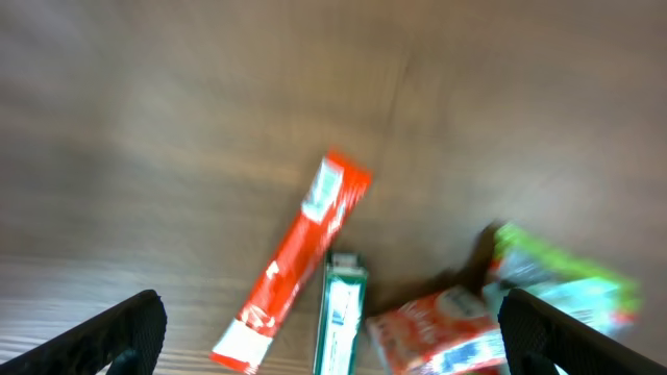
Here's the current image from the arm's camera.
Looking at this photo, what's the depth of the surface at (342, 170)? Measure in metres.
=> about 0.215 metres
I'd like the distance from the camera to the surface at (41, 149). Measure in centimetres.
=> about 18.8 centimetres
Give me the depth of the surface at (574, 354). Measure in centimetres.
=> about 6.8 centimetres
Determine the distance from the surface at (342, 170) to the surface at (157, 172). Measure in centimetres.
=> about 11.1 centimetres
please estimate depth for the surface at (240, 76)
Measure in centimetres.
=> about 20.1 centimetres
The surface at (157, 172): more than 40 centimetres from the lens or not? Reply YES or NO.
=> NO
